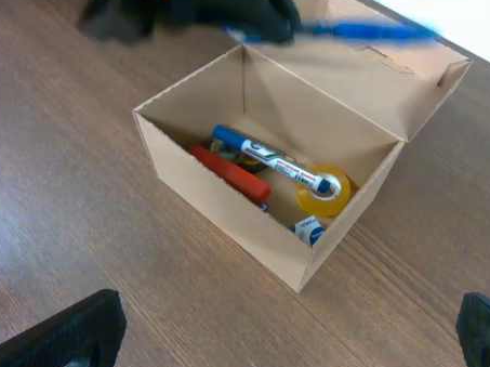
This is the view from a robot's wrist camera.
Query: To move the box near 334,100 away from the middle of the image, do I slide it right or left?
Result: right
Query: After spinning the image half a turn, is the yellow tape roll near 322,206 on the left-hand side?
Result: yes
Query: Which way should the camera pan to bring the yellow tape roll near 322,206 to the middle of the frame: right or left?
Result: right
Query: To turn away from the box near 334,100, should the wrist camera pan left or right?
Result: left
